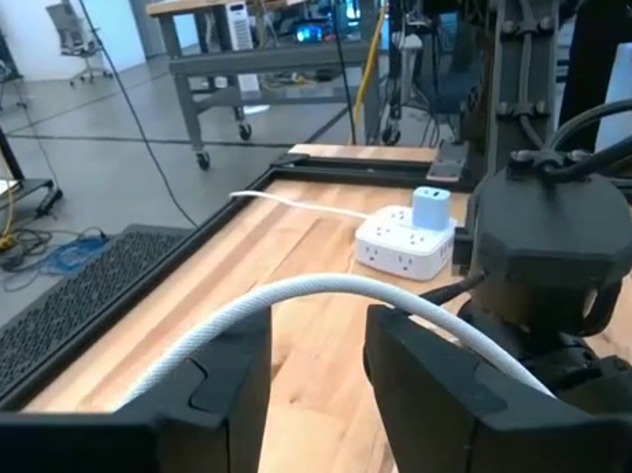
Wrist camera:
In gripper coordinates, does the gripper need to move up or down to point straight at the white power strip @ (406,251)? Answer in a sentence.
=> In the end effector's frame, the vertical direction toward the white power strip @ (406,251) is down.
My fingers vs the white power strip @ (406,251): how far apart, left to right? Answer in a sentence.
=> The lateral shift required before the jaws line up with the white power strip @ (406,251) is 13.9 cm right.
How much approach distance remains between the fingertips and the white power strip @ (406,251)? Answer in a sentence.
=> The forward distance from the fingertips along the tool axis to the white power strip @ (406,251) is 40.7 cm.
